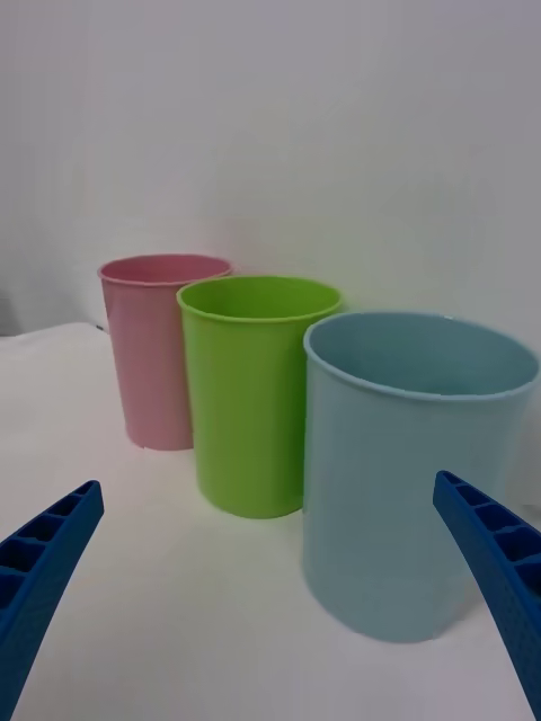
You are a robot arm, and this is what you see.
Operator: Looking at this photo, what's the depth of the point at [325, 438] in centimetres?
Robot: 31.2 cm
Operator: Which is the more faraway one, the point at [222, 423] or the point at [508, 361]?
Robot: The point at [222, 423]
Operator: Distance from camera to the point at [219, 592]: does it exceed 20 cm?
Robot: Yes
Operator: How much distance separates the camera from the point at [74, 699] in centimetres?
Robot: 30.3 cm
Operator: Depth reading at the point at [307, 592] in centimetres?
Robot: 38.3 cm
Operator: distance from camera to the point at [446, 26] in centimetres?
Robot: 34.7 cm
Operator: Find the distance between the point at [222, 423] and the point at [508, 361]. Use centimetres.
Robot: 25.0 cm
